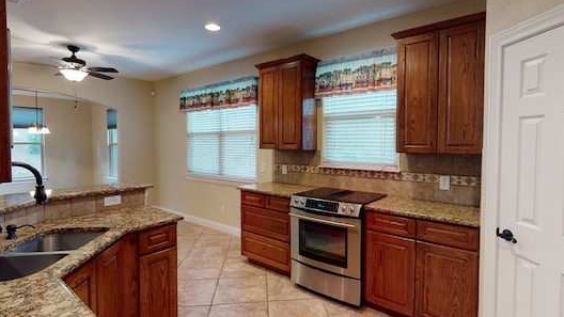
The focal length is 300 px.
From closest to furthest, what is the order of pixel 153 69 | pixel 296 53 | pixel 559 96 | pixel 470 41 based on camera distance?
pixel 559 96
pixel 470 41
pixel 296 53
pixel 153 69

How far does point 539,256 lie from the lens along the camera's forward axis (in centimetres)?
158

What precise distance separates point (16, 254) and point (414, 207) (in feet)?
8.67

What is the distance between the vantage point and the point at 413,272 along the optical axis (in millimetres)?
2345

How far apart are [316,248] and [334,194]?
55cm

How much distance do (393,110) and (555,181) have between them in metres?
1.64

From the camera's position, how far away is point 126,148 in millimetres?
5854

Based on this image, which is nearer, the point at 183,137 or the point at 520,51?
the point at 520,51

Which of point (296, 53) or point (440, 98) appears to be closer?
point (440, 98)

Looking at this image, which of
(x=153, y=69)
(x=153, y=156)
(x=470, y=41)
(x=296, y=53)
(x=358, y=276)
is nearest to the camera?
(x=470, y=41)

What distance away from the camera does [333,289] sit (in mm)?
2779

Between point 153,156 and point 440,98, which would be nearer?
point 440,98

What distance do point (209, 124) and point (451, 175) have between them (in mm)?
3737

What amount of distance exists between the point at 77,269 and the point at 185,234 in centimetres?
346

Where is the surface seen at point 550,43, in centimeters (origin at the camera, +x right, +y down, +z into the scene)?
(139, -60, 149)

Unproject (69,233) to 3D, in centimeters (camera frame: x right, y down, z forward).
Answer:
(-140, 49, 209)

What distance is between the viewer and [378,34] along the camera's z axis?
3035 millimetres

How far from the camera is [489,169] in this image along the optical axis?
1866 mm

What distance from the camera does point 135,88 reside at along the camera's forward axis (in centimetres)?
590

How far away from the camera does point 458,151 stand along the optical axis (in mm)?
2323

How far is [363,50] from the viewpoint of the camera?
3.15 meters

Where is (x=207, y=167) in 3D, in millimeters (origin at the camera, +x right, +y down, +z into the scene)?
(-1249, 140, 5212)

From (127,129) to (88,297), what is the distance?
4.77m
